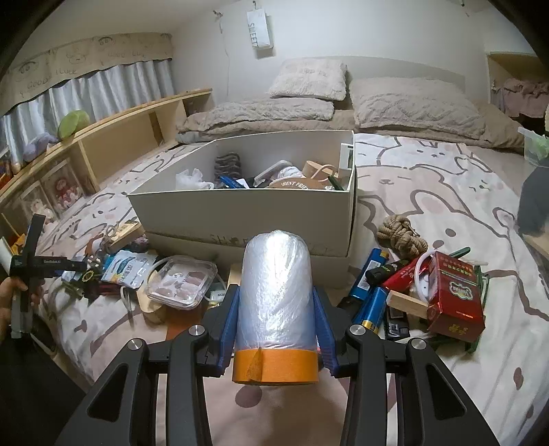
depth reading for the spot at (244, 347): 3.2 inches.
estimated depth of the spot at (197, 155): 15.4 inches.
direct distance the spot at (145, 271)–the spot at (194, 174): 6.8 inches.
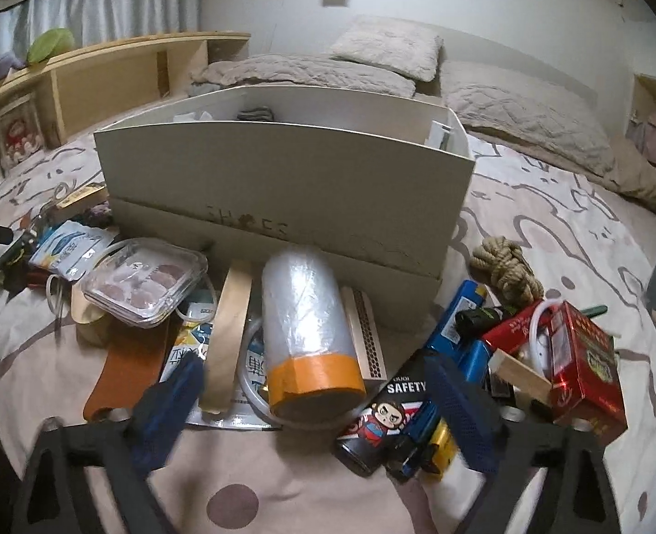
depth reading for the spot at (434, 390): 3.7 inches.
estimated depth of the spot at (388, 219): 5.4 inches.
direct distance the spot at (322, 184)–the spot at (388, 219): 1.5 inches.
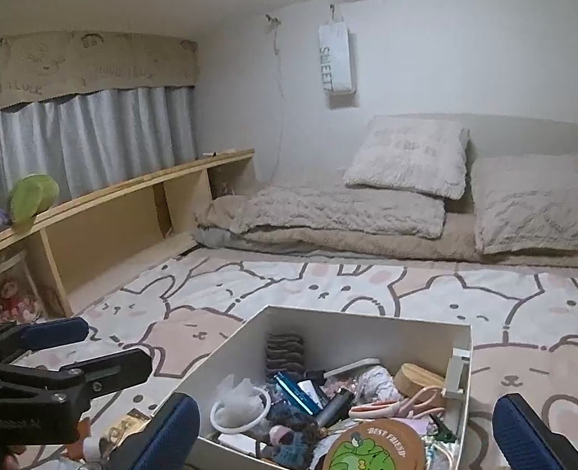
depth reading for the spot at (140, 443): 3.0 inches.
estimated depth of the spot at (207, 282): 36.8 inches.
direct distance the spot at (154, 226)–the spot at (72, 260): 16.4 inches.
